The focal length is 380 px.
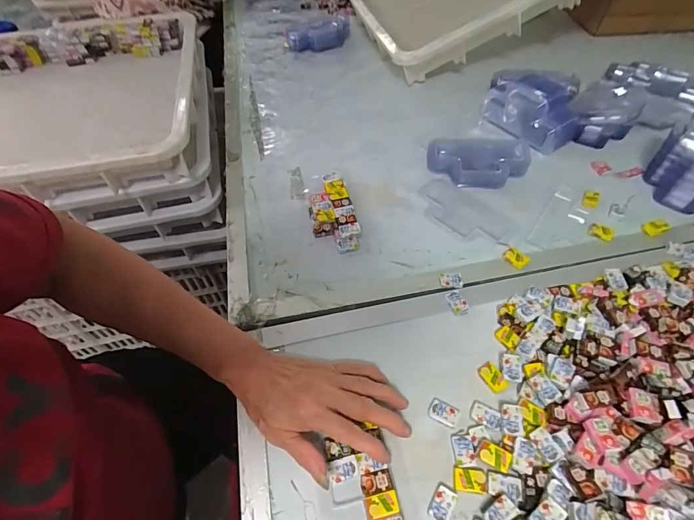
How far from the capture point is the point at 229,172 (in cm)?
58.6

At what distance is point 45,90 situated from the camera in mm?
743

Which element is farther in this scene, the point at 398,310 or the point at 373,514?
the point at 398,310

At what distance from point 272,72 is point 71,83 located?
0.386m

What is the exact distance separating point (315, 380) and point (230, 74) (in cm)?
67.6

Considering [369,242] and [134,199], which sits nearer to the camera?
[369,242]

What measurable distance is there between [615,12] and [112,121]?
102.6 cm

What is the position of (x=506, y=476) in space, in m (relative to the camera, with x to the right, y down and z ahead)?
(0.134, 0.181, 0.324)

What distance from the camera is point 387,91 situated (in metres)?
0.717

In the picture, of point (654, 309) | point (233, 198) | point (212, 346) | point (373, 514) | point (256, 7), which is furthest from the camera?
point (256, 7)

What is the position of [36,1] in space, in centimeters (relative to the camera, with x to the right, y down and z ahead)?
(-101.8, -84.8, 125.1)

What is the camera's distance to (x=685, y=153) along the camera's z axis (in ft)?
1.640

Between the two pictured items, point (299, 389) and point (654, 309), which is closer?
point (299, 389)

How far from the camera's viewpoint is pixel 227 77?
0.762 m

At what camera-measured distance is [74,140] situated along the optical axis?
76.5cm

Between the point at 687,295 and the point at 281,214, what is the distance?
0.477m

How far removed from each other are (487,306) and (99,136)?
78.2 centimetres

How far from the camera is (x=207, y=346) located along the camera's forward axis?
0.346 metres

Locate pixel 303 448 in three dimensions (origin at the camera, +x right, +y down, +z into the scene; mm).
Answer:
(-36, 155, 315)

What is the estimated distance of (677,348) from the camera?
1.188 ft

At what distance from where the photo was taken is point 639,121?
62.7 cm

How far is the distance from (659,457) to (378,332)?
247 millimetres

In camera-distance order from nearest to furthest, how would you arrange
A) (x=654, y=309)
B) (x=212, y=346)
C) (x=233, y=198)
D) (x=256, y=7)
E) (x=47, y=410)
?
(x=47, y=410) < (x=212, y=346) < (x=654, y=309) < (x=233, y=198) < (x=256, y=7)
